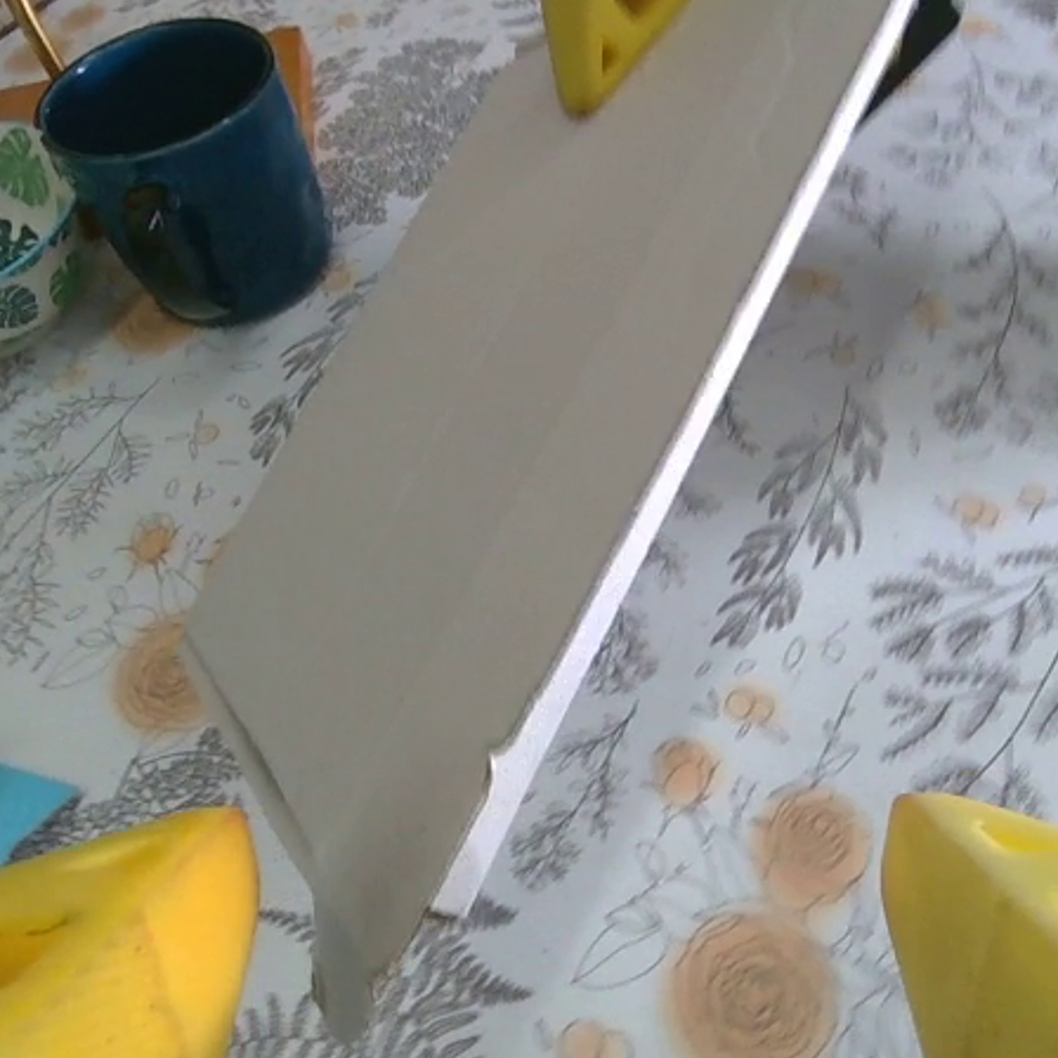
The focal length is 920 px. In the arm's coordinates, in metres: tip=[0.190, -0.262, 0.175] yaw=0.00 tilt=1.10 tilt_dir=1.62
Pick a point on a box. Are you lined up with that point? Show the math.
Box: pixel (544, 393)
Going straight down, the gripper lands at: (641, 1049)
Gap right in the image ~ -0.004 m
Gap up in the image ~ 0.083 m
Image right, in the arm's axes = (cos(yaw), sin(yaw)) = (cos(0.00), sin(0.00)) = (1.000, 0.000)
Image up, in the arm's axes = (-sin(yaw), cos(yaw)) = (0.000, 1.000)
Move = gap right * image right + gap up * image up = -0.004 * (1.000, 0.000) + 0.083 * (0.000, 1.000) = (-0.004, 0.083) m
Target = tip + move = (0.190, -0.262) + (-0.004, 0.083) = (0.186, -0.179) m
Distance to move = sqrt((-0.004)**2 + 0.083**2) = 0.083 m
Lined up (within 0.02 m)? 0.083 >= 0.02, so no
